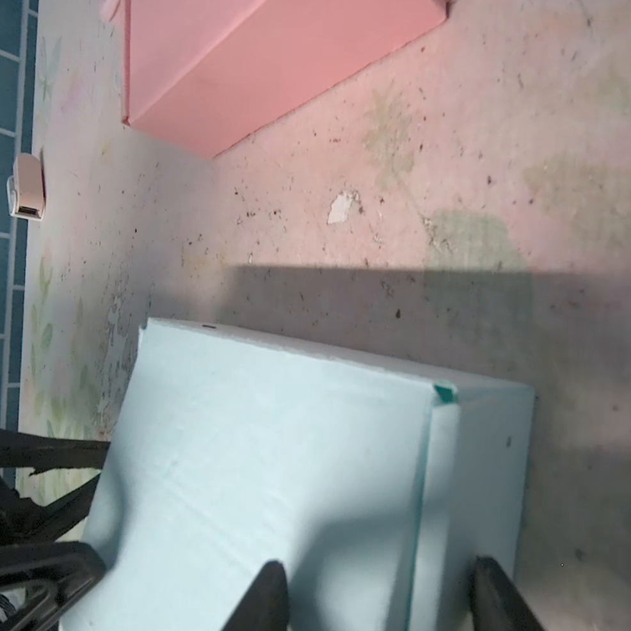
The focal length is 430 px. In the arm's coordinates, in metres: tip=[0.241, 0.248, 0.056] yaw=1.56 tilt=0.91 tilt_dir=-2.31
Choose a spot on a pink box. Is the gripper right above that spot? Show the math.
Pink box: at (258, 19)
Spot straight below the gripper: (369, 582)
Offset right in the image: about -0.046 m
Offset up in the image: about 0.147 m
Image right, in the arm's axes = (cos(yaw), sin(yaw)) = (cos(1.56), sin(1.56)) = (0.011, 1.000)
Image up, in the arm's axes = (-sin(yaw), cos(yaw)) = (-1.000, 0.011)
Move = offset right * image right + offset up * image up = -0.046 * (0.011, 1.000) + 0.147 * (-1.000, 0.011) = (-0.148, -0.044) m
Goal = tip + move = (0.241, 0.248) + (-0.148, -0.044) = (0.093, 0.204) m
Length of the move = sqrt((-0.148)^2 + (-0.044)^2) = 0.154 m
Lined up (within 0.02 m)? 0.154 >= 0.02, so no
